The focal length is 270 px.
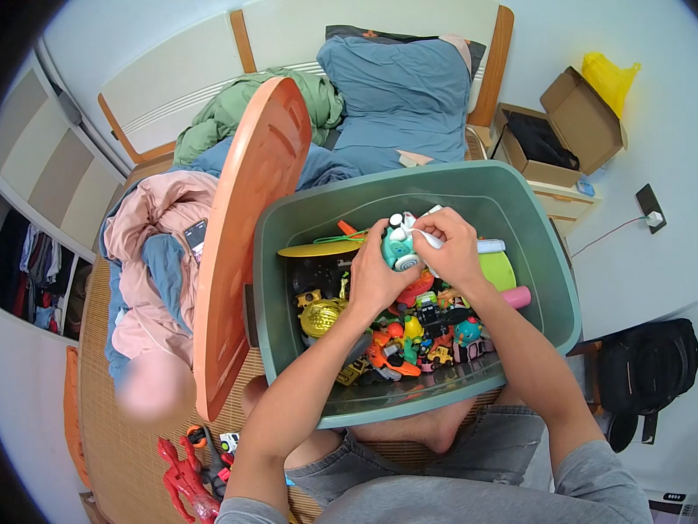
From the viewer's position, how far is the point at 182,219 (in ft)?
1.89

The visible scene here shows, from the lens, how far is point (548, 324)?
38.1cm

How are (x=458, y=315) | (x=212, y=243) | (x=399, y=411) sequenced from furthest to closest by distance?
(x=458, y=315)
(x=399, y=411)
(x=212, y=243)

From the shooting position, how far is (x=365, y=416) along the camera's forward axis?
320 millimetres

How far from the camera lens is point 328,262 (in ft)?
1.65

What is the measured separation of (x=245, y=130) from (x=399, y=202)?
0.37 m

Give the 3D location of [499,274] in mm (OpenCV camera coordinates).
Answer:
(306, 24, 488)

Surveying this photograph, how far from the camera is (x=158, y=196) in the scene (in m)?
0.54

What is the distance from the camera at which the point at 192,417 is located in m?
0.59

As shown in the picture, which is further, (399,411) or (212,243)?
(399,411)

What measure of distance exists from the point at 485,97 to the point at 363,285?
0.80 meters

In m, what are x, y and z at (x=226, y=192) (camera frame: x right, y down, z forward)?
(-0.122, -0.069, 0.241)

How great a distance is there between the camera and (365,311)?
0.34 metres

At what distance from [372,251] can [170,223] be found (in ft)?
1.78

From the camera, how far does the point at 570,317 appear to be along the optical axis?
322 mm

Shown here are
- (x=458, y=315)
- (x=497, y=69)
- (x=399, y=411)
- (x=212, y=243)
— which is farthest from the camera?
(x=497, y=69)

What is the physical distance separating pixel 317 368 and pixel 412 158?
0.57 meters

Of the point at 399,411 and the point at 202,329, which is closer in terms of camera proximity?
the point at 202,329

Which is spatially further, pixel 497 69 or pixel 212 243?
pixel 497 69

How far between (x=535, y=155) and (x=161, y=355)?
1.21 m

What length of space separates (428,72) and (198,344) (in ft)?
2.58

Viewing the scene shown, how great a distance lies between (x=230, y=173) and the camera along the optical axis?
0.785 ft

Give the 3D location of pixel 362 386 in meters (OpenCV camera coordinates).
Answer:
(0.024, 0.271, 0.541)
